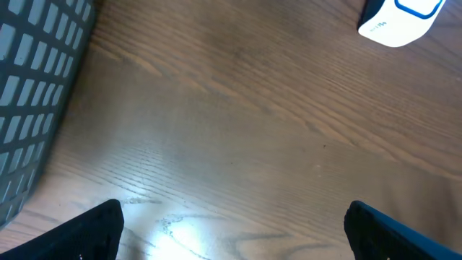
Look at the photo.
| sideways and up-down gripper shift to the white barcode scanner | Right 25.0 cm, up 6.7 cm |
